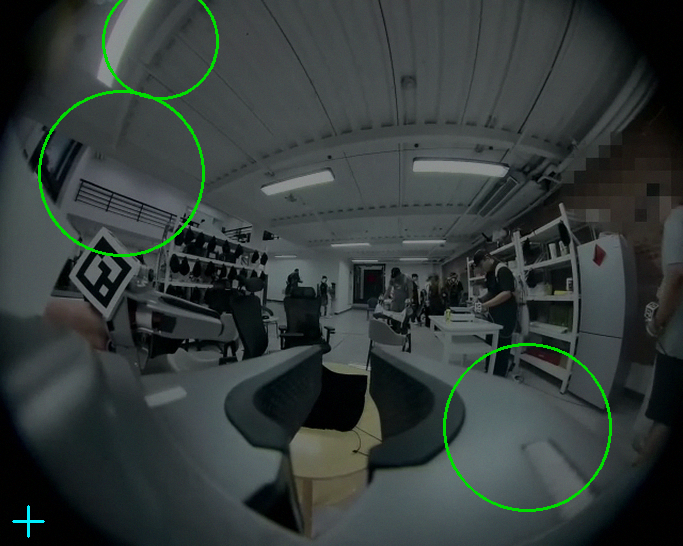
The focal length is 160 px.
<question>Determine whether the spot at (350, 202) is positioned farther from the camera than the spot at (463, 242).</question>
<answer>Nope</answer>
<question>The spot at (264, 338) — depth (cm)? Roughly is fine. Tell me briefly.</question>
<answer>The spot at (264, 338) is at a depth of 131 cm.</answer>
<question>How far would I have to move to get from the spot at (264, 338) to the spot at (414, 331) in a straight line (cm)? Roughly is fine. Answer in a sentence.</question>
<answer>The direct distance between the spot at (264, 338) and the spot at (414, 331) works out to 392 cm.</answer>
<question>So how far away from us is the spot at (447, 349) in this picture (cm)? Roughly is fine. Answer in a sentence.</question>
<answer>In this image, the depth of the spot at (447, 349) is roughly 127 cm.</answer>
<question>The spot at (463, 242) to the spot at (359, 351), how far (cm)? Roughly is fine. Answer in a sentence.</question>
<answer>The Euclidean distance from the spot at (463, 242) to the spot at (359, 351) measures 412 cm.</answer>
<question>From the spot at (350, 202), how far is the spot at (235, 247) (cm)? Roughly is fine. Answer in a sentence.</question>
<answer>The Euclidean distance from the spot at (350, 202) to the spot at (235, 247) measures 246 cm.</answer>
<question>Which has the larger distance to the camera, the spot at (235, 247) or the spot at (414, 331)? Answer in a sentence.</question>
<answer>For the spot at (235, 247) versus the spot at (414, 331), the deeper object is the spot at (414, 331).</answer>
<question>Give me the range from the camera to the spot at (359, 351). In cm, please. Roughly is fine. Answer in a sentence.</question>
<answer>From the viewpoint of this photo, the spot at (359, 351) is 271 cm away.</answer>
